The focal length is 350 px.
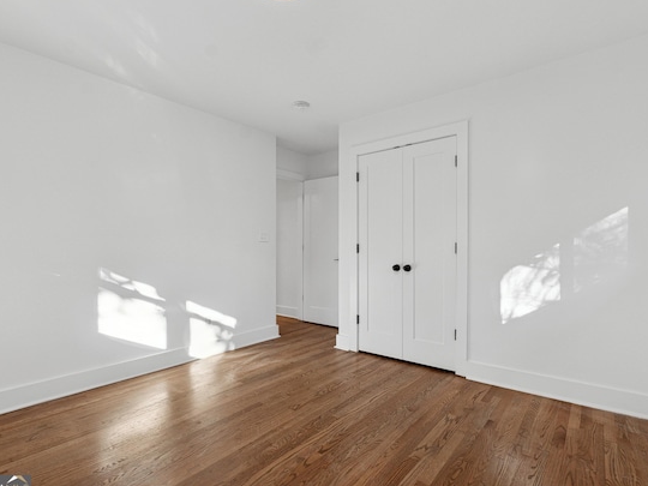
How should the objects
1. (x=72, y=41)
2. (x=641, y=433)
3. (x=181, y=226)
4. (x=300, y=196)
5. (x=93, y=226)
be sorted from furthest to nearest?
(x=300, y=196) → (x=181, y=226) → (x=93, y=226) → (x=72, y=41) → (x=641, y=433)

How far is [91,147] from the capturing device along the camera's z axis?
3035mm

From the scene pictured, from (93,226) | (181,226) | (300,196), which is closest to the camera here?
(93,226)

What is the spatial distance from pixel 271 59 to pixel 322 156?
2759 mm

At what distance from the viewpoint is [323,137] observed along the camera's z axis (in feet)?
15.2

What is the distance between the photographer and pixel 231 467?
1.88 m

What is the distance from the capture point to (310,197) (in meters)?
5.47

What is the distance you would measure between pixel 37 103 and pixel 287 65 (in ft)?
6.29

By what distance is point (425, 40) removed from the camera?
2.44m

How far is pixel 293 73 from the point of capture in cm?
296

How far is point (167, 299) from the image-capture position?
139 inches

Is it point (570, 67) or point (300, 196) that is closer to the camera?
point (570, 67)

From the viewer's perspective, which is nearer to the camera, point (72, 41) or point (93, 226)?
point (72, 41)

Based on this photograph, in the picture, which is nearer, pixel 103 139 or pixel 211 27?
pixel 211 27

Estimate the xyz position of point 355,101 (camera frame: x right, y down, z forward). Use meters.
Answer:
(0.32, -1.41, 3.49)

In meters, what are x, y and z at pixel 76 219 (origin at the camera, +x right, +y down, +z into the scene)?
(-2.01, -0.19, 2.95)

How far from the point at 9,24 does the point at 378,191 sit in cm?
311

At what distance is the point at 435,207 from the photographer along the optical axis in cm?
334

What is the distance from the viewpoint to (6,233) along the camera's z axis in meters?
2.62

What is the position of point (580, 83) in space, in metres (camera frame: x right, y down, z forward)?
(1.94, -1.21, 2.57)

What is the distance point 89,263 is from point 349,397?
2.41 meters

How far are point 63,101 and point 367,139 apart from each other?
274cm

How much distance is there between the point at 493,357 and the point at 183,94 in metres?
3.72
